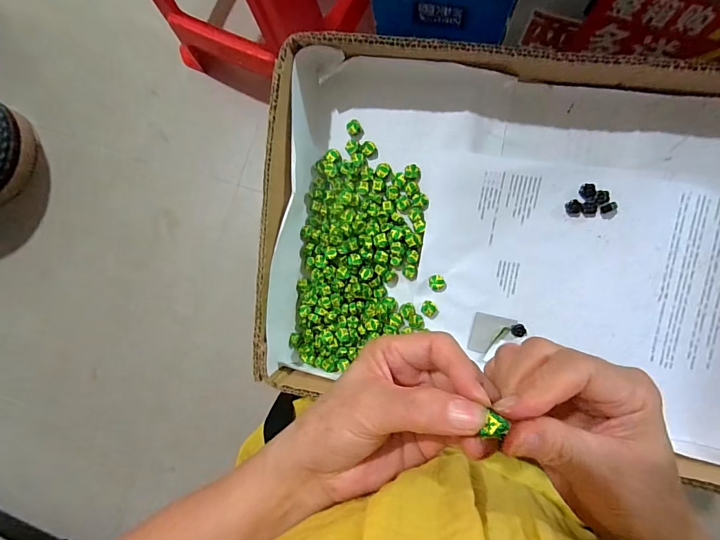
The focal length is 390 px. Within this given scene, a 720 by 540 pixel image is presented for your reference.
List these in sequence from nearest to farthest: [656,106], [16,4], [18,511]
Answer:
[656,106]
[18,511]
[16,4]

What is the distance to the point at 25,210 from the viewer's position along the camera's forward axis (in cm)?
86.3

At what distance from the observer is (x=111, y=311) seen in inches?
31.78

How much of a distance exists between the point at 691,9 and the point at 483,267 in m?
0.28

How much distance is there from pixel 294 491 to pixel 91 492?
836 millimetres

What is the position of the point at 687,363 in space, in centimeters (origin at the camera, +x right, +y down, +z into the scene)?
(26.3, 7.5, 31.3)

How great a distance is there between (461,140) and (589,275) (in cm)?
15.5

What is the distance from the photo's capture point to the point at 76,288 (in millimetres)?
824

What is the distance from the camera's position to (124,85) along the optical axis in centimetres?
85.0

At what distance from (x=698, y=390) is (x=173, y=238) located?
854 millimetres

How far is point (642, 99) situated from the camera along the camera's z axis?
0.30 metres

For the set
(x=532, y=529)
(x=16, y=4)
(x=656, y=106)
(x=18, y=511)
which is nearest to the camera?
(x=532, y=529)

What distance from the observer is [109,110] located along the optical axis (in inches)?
33.60

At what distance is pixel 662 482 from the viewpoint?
176mm

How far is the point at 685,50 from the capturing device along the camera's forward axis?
1.189ft

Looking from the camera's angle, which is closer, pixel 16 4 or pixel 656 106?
pixel 656 106

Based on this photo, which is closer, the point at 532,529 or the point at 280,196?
the point at 532,529

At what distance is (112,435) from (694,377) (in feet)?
3.15

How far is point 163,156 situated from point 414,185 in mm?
694

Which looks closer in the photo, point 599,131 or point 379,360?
point 379,360

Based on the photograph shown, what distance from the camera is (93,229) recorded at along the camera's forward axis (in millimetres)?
821

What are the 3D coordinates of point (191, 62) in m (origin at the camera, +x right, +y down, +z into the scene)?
(-0.357, -0.439, 0.818)

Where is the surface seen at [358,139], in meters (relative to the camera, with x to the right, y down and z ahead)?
(-0.001, -0.115, 0.341)
